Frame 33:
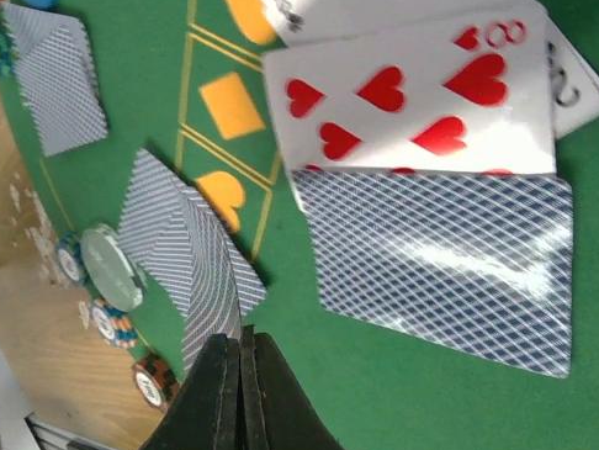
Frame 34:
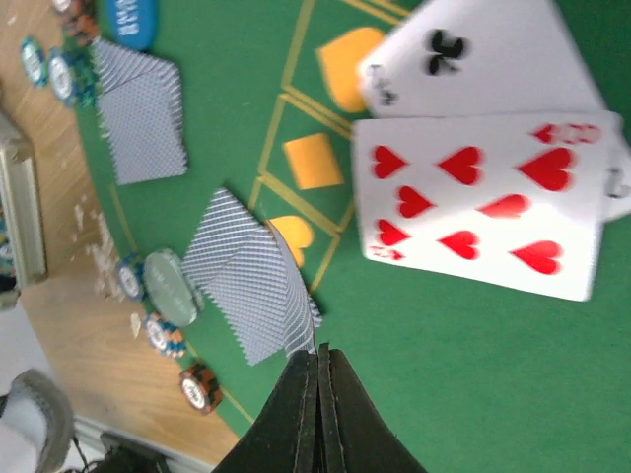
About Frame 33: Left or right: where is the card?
right
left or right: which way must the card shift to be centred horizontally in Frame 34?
left
